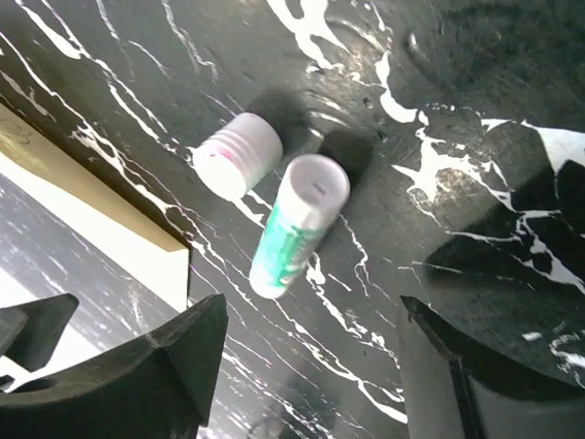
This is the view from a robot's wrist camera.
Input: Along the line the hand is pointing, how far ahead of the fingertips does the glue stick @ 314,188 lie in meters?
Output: Approx. 0.014 metres.
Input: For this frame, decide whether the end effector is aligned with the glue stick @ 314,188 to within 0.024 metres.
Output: No
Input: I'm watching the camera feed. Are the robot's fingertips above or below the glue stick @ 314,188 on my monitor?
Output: Below.
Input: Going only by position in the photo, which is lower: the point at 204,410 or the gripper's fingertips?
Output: The point at 204,410.
